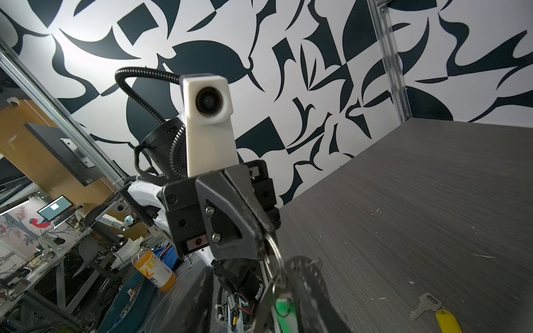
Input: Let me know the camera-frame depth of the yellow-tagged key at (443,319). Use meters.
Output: 0.277 meters.
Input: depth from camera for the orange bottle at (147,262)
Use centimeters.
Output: 65.3 centimeters.
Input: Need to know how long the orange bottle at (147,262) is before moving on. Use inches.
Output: 6.8 inches.
